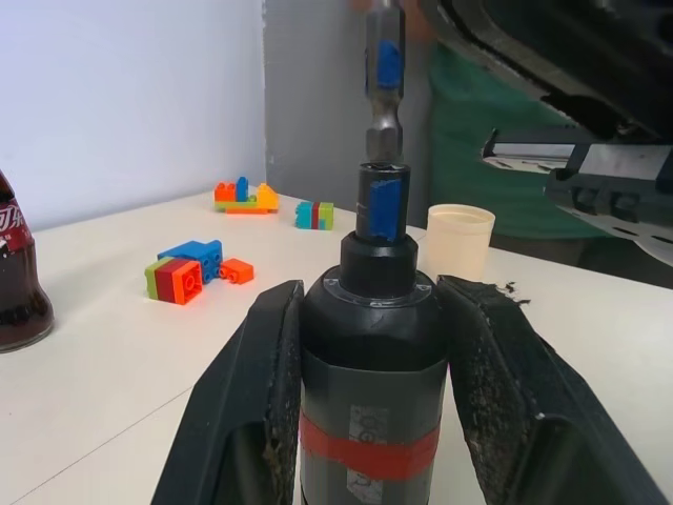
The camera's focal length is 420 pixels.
| sensor-to-surface at (502,318) distance (mm) | 73 |
| lens-to-surface at (378,262) distance (mm) | 84 |
| viewer distance to the surface at (277,225) (mm) | 626 |
| the surface at (288,168)–the surface at (259,140) distance (mm) | 88 |
| the surface at (543,73) observed depth (mm) | 69 |
| the surface at (543,73) → the surface at (219,359) length (mm) | 73 |
| the surface at (219,359) distance from viewpoint (mm) | 70 |
| 3D distance between the surface at (277,225) and the surface at (378,262) (mm) | 552 |
